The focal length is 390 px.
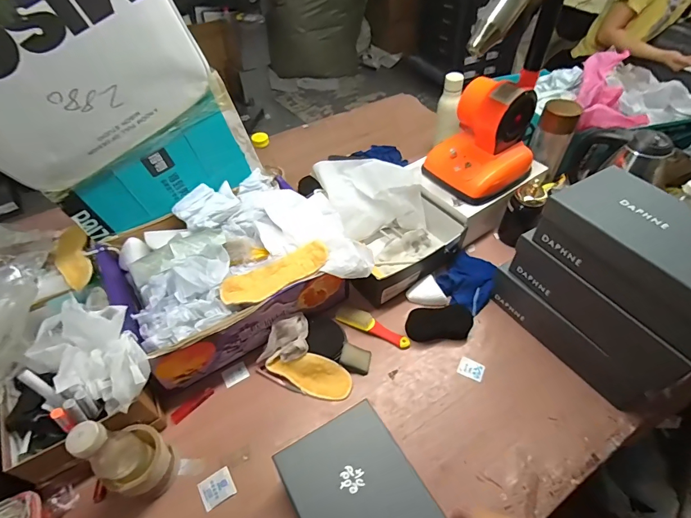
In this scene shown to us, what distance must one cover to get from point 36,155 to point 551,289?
878 millimetres

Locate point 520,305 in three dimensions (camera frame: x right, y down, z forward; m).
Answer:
(0.344, 0.091, 0.764)

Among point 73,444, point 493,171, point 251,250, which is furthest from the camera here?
point 493,171

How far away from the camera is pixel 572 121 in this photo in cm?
90.3

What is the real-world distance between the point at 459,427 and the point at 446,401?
46 millimetres

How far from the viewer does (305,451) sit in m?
0.542

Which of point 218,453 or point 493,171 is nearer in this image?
point 218,453

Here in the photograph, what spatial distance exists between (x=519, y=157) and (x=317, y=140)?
0.661 meters

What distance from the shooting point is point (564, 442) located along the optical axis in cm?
63.7

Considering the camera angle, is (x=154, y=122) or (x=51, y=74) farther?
(x=154, y=122)

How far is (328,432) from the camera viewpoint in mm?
560

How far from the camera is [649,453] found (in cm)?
93.3

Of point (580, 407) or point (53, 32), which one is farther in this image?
point (580, 407)

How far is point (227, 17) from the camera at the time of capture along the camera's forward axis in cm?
241.7

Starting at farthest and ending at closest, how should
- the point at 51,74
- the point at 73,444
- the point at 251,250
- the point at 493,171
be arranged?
the point at 493,171 → the point at 251,250 → the point at 51,74 → the point at 73,444

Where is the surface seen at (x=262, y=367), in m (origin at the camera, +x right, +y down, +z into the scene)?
(-0.157, 0.204, 0.733)

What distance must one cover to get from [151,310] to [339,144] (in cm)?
85.5

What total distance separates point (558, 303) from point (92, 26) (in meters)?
0.839

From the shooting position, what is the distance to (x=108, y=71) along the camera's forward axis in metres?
0.581

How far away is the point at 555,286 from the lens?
0.675 meters

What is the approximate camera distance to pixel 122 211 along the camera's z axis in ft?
2.516

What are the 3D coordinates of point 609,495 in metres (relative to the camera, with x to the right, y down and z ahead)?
(0.557, 0.500, 0.817)

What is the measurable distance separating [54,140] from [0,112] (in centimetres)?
7.4
